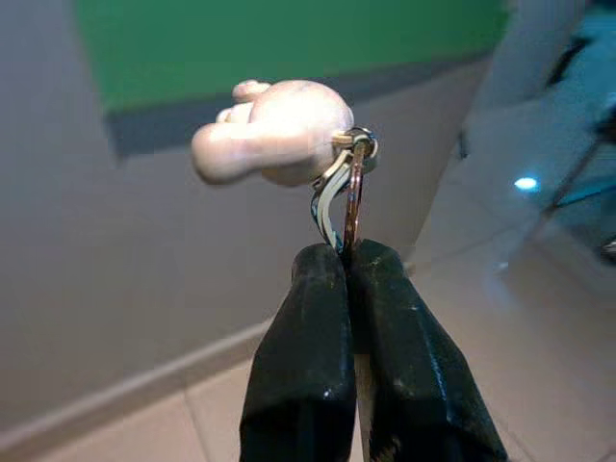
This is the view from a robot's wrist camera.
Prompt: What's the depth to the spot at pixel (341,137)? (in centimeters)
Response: 9.9 cm

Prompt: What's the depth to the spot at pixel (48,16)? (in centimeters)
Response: 31.2 cm

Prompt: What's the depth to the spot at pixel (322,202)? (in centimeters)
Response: 9.9 cm

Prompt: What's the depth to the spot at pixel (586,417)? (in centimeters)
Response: 84.0 cm

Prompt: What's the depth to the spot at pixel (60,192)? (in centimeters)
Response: 41.2 cm

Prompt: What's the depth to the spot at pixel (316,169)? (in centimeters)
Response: 10.0 cm

